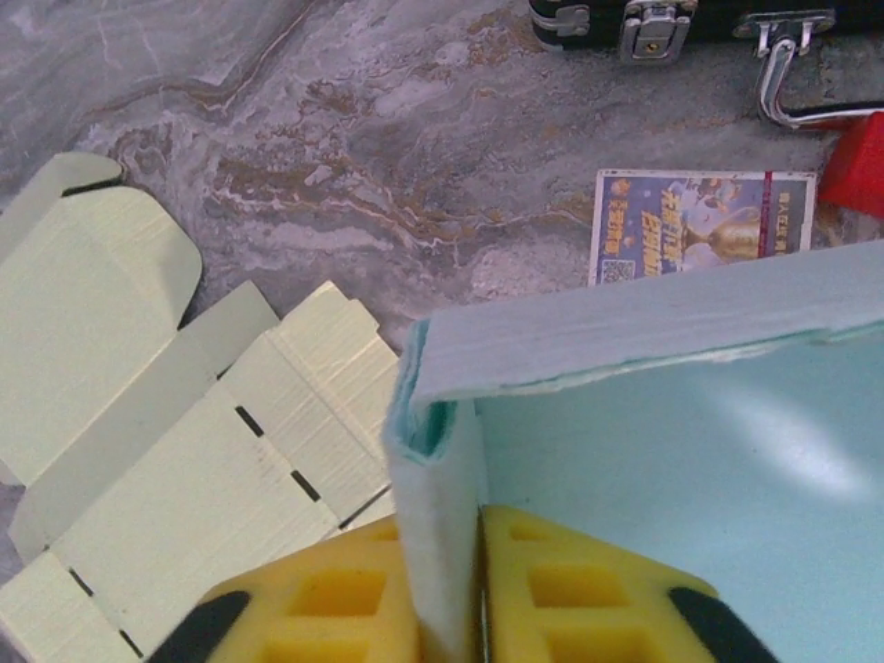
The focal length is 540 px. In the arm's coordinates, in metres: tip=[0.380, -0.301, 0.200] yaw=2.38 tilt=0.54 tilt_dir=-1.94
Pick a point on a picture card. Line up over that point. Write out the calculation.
Picture card: at (698, 221)
Where the gripper would land: (535, 424)
Gap right in the picture ≈ 0.071 m
Gap up in the picture ≈ 0.090 m
Picture right, in the arm's axes = (cos(yaw), sin(yaw)) = (cos(2.38), sin(2.38)) = (-0.724, 0.690)
Picture up, in the arm's axes = (-sin(yaw), cos(yaw)) = (-0.690, -0.724)
Move = gap right × picture right + gap up × picture up = 0.071 × (-0.724, 0.690) + 0.090 × (-0.690, -0.724) = (-0.114, -0.016) m
Goal = tip + move = (0.380, -0.301) + (-0.114, -0.016) = (0.266, -0.317) m
Length of the move = √((-0.114)² + (-0.016)²) = 0.115 m
Lined up before moving (within 0.02 m)? 0.115 ≥ 0.02, so no
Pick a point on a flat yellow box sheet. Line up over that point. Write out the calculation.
Flat yellow box sheet: at (180, 484)
Where the gripper would land: (535, 424)
Gap right in the picture ≈ -0.191 m
Gap up in the picture ≈ -0.037 m
Picture right, in the arm's axes = (cos(yaw), sin(yaw)) = (cos(2.38), sin(2.38)) = (-0.724, 0.690)
Picture up, in the arm's axes = (-sin(yaw), cos(yaw)) = (-0.690, -0.724)
Move = gap right × picture right + gap up × picture up = -0.191 × (-0.724, 0.690) + (-0.037) × (-0.690, -0.724) = (0.164, -0.105) m
Goal = tip + move = (0.380, -0.301) + (0.164, -0.105) = (0.544, -0.406) m
Length of the move = √(0.164² + (-0.105)²) = 0.195 m
Lined up before moving (within 0.02 m)? 0.195 ≥ 0.02, so no
